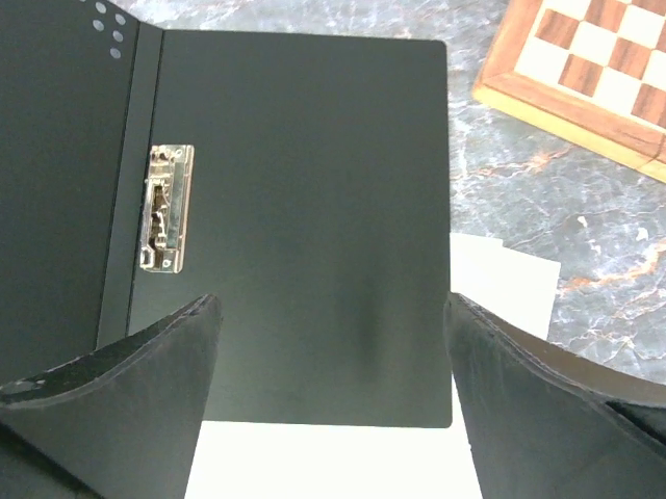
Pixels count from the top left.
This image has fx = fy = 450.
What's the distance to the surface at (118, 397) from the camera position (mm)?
80 millimetres
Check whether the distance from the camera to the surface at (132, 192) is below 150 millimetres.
no
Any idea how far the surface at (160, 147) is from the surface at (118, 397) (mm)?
307 millimetres
